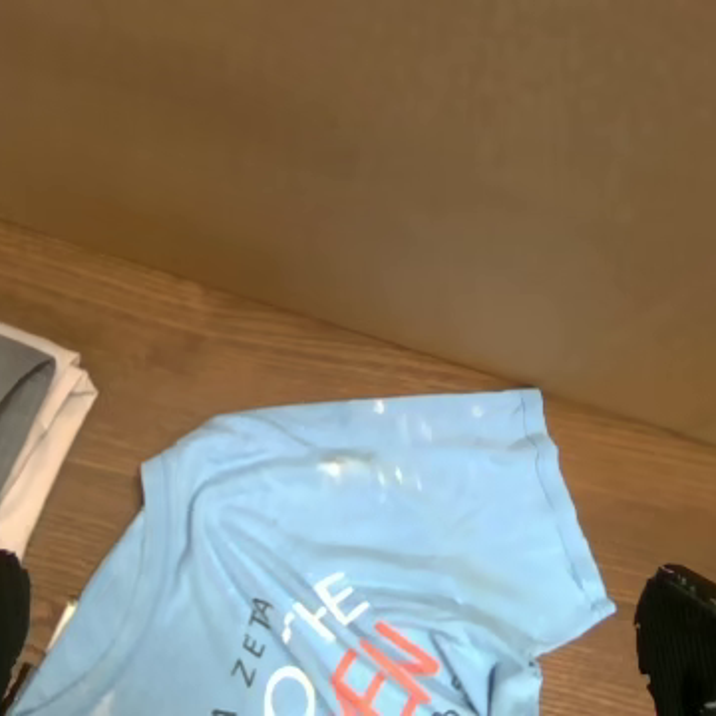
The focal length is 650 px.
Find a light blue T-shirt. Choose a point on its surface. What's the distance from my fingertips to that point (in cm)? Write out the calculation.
Where the fingertips would meet: pixel (333, 588), depth ≈ 9.5 cm
Light blue T-shirt: pixel (347, 573), depth ≈ 44.2 cm
Ahead = object depth - fingertip depth = 44.2 - 9.5 = 34.7 cm
Right of the fingertips ≈ 0.6 cm
Down from the fingertips ≈ 11.3 cm
Distance = sqrt(ahead^2 + right^2 + down^2) = sqrt(34.7^2 + 0.6^2 + 11.3^2) = 36.5 cm
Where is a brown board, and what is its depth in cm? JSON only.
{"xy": [617, 197], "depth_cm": 34.6}
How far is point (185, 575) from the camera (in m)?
0.417
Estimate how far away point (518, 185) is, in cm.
35.3
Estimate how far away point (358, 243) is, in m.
0.429
